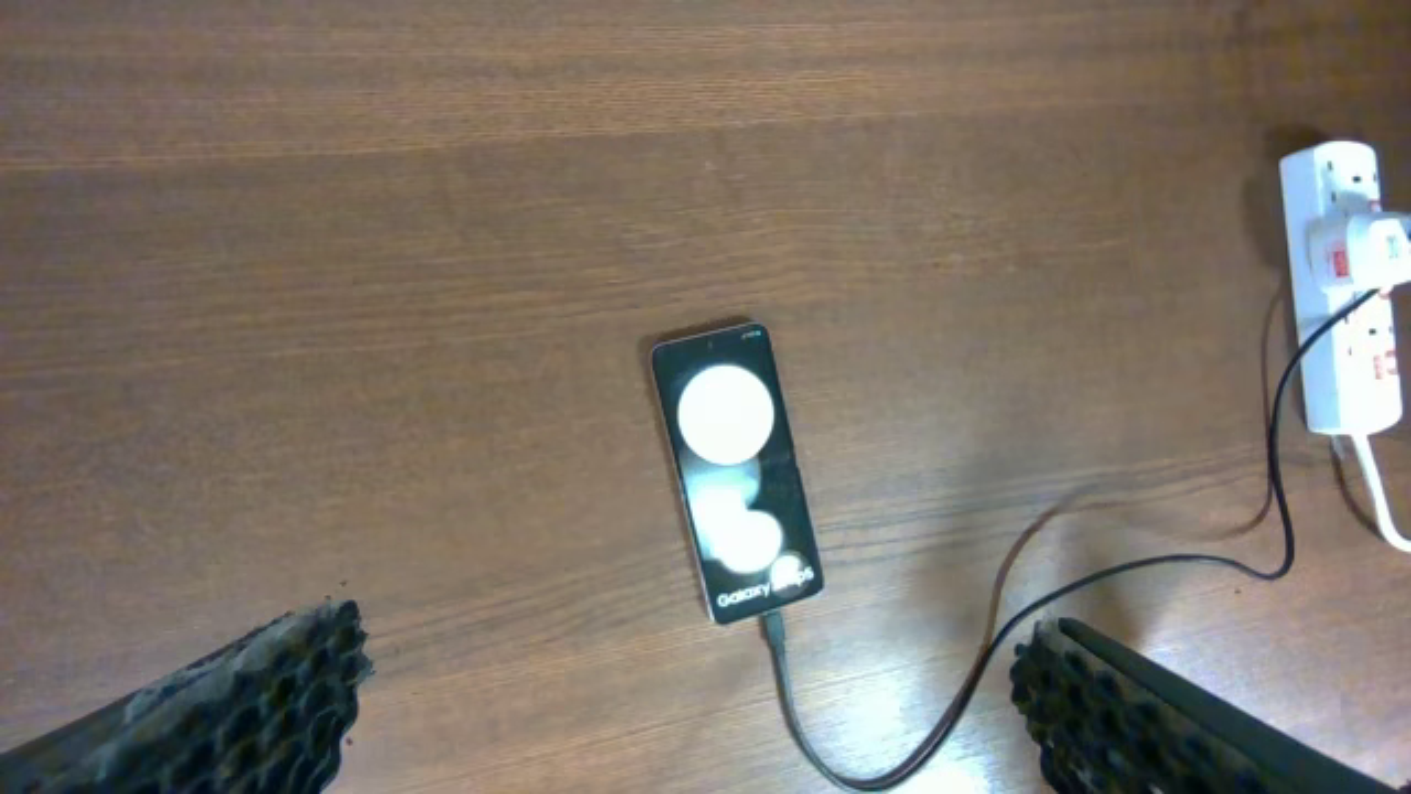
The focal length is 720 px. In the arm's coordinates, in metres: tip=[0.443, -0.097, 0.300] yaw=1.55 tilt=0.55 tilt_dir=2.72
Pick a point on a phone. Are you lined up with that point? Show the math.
Phone: at (713, 367)
Where the gripper would land: (573, 485)
Error right in the image ≈ 0.077 m
Error up in the image ≈ 0.068 m
Image right, in the arm's axes = (cos(yaw), sin(yaw)) = (cos(1.55), sin(1.55)) = (0.021, 1.000)
Image up, in the arm's axes = (-sin(yaw), cos(yaw)) = (-1.000, 0.021)
Move = error right × image right + error up × image up = 0.077 × (0.021, 1.000) + 0.068 × (-1.000, 0.021) = (-0.066, 0.078) m
New position = tip + move = (0.443, -0.097) + (-0.066, 0.078) = (0.377, -0.019) m
Distance to move = √((-0.066)² + 0.078²) = 0.102 m
Lined up (within 0.02 m)? 0.102 ≥ 0.02, so no
